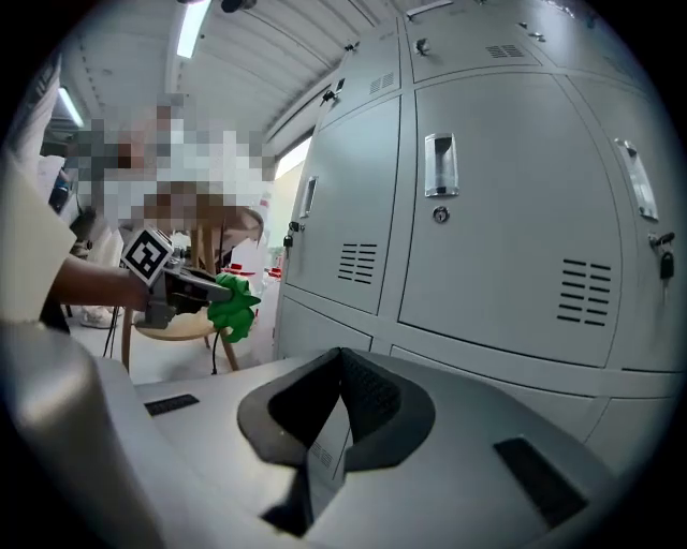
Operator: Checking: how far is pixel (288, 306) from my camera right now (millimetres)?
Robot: approximately 374 mm
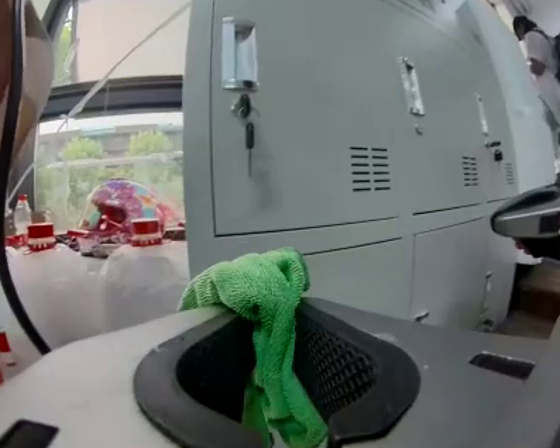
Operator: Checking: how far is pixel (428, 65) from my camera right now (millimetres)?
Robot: approximately 309 mm
